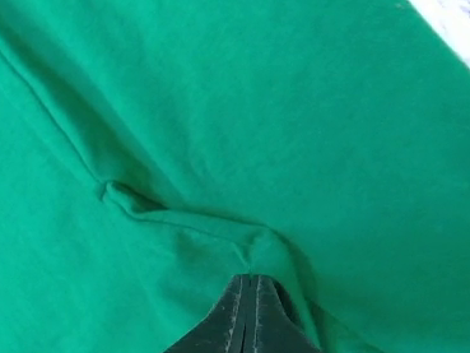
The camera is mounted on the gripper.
how far ahead of the gripper tips is the green fabric seen at (125, 111) along its axis
0.049 meters more.
Give me the side offset to the green fabric seen at (125, 111), measured from the fingertips.
Best guess: 0.040 meters left.
